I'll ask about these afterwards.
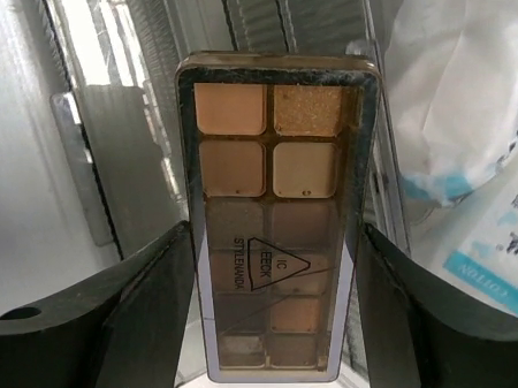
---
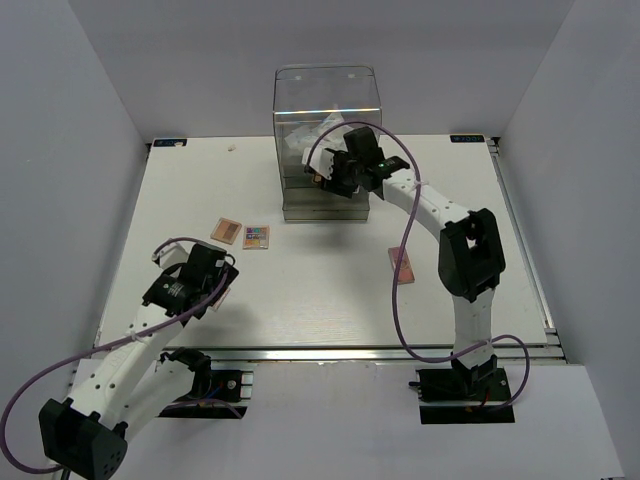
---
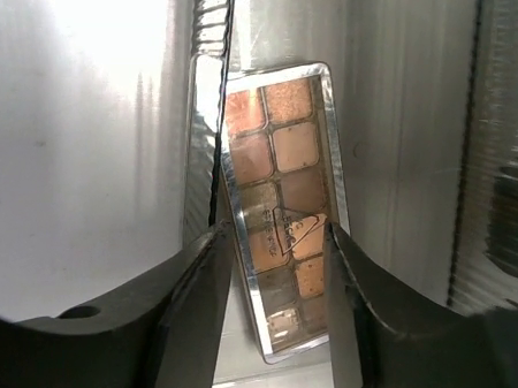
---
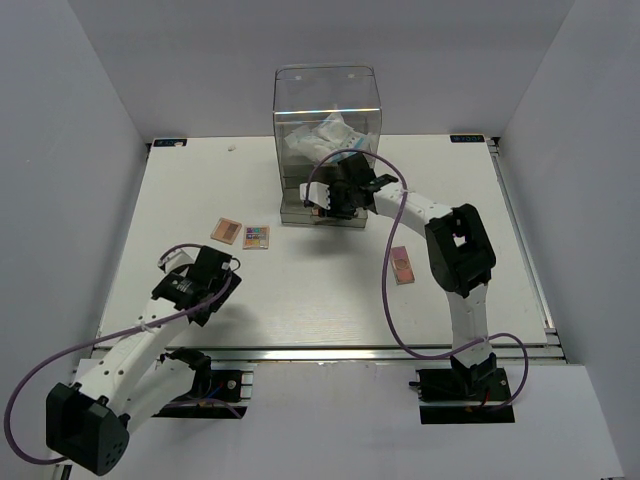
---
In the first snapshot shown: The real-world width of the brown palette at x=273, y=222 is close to 2.0 inches.
